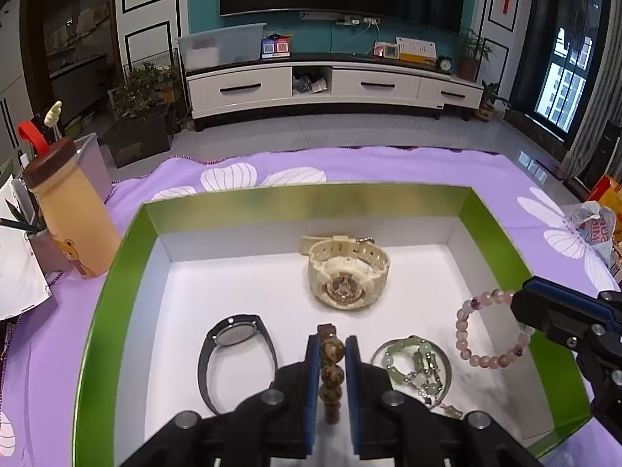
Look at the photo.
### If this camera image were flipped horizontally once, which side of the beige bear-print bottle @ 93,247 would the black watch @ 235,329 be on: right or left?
left

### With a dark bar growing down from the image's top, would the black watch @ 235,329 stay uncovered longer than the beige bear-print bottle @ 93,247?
yes

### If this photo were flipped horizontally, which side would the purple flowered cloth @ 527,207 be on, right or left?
left

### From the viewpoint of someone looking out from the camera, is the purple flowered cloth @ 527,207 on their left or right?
right

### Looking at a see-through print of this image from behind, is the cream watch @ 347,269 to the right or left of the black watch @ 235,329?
left

